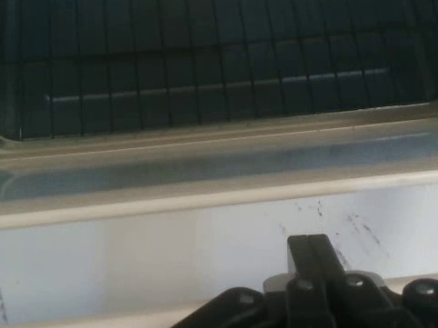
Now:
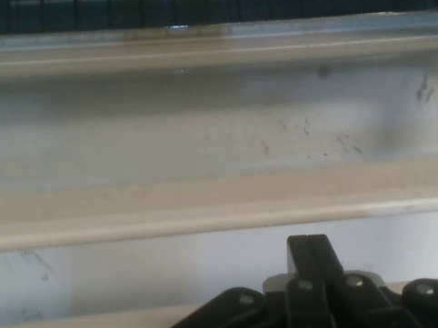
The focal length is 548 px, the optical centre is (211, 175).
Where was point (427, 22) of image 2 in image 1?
[428, 109]
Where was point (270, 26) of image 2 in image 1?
[284, 119]
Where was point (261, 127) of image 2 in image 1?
[277, 208]
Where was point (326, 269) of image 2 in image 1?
on the gripper
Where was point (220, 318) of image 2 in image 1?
on the gripper
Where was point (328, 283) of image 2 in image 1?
on the gripper
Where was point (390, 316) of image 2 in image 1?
on the gripper
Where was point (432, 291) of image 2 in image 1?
on the gripper
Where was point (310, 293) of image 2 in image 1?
on the gripper
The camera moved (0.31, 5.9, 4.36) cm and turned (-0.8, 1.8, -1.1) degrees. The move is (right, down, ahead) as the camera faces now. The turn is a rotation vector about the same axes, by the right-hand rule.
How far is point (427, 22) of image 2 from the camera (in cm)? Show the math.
Same point in image 1: (428, 109)
Lens distortion: small
Without the rotation = (428, 109) rotated by (0.8, -1.8, 1.1) degrees = (410, 106)
Parallax in y = 106 − 22 = 84 px
Pixels from centre = 106 − 175 = -69 px
Depth = (focal length × move down − pixels from centre × move ahead) / parallax = (548 × 5.9 − (-69) × 4.36) / 84 = (3233.2 − (-300.84)) / 84 = 3534.04 / 84 = 42.1 cm
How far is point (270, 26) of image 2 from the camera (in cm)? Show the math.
Same point in image 1: (284, 119)
Lens distortion: small
Without the rotation = (284, 119) rotated by (0.8, -1.8, 1.1) degrees = (268, 113)
Parallax in y = 113 − 26 = 87 px
Pixels from centre = 113 − 175 = -62 px
Depth = (focal length × move down − pixels from centre × move ahead) / parallax = (548 × 5.9 − (-62) × 4.36) / 87 = (3233.2 − (-270.32)) / 87 = 3503.52 / 87 = 40.3 cm
